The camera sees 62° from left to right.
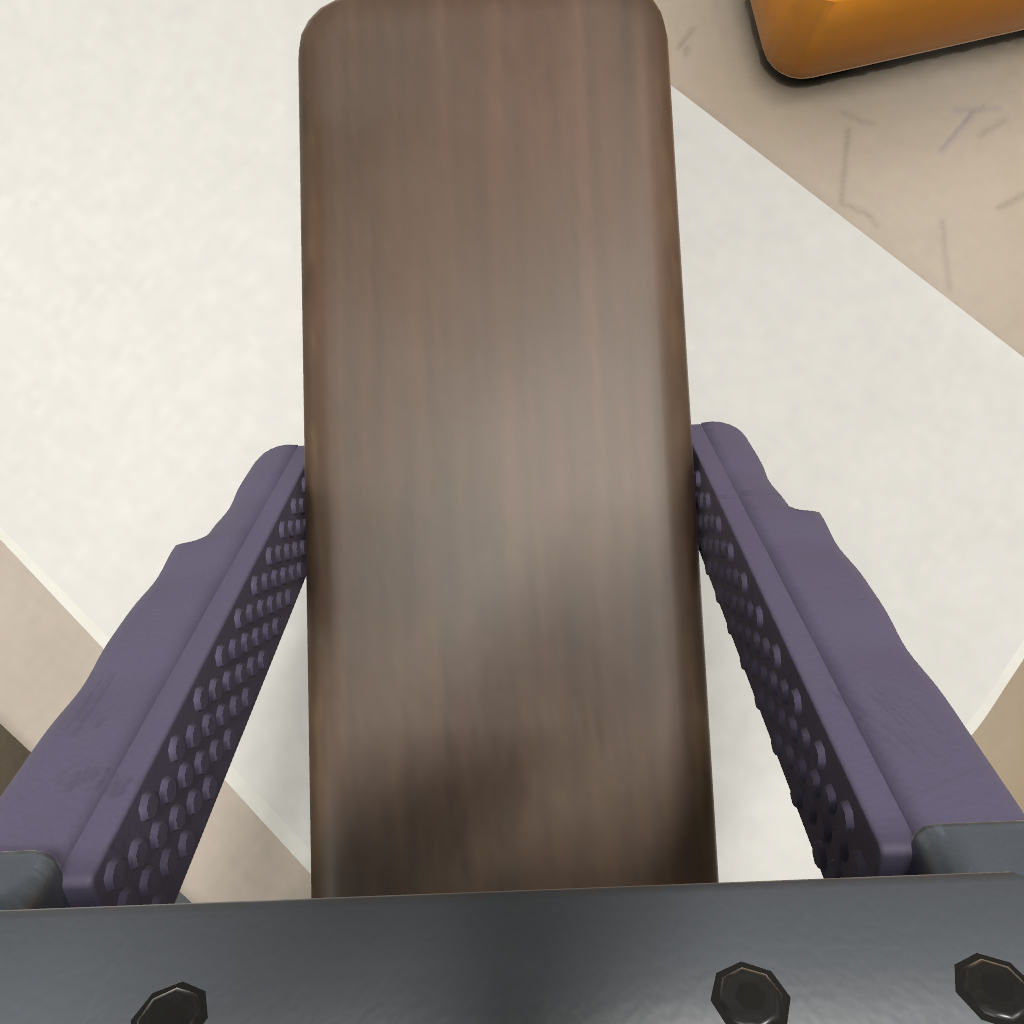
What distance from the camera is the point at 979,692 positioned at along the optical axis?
0.24 metres

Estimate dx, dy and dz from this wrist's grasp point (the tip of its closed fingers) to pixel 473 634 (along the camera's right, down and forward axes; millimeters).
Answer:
(-4, 29, -23)

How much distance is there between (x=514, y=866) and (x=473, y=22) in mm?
150

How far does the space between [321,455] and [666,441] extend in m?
0.06

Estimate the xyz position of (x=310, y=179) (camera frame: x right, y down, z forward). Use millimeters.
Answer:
(-37, -60, 154)

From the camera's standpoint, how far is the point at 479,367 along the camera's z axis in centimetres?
14.9

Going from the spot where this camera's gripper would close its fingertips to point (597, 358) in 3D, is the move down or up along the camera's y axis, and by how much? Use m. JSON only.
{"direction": "up", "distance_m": 0.019}

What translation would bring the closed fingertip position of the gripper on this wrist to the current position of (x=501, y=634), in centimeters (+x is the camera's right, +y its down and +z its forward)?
(0.0, 2.9, -2.4)

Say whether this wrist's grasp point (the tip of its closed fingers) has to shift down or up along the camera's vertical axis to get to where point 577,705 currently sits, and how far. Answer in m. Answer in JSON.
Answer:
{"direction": "down", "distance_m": 0.040}

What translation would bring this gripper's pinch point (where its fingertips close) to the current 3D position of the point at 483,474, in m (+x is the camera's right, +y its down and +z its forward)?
(-0.003, 0.001, -0.021)

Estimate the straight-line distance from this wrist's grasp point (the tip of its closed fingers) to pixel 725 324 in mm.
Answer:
121

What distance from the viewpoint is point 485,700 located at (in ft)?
0.47

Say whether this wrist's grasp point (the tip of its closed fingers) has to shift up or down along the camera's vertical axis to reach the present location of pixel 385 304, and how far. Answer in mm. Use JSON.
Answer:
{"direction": "up", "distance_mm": 29}

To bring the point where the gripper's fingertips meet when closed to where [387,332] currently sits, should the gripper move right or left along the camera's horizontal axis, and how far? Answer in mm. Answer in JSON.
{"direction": "left", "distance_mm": 20}

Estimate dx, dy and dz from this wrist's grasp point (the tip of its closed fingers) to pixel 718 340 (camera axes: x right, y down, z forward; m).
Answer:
(0.065, -0.044, 0.088)

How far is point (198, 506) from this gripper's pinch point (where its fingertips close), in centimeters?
12.9

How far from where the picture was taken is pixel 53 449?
26.1 centimetres

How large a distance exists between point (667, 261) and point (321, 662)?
0.09 m

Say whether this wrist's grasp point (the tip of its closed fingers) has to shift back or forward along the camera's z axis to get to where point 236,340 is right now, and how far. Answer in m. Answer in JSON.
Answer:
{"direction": "forward", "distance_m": 0.093}

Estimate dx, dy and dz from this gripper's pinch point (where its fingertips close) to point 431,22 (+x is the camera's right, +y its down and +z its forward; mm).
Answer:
(-13, -82, -13)
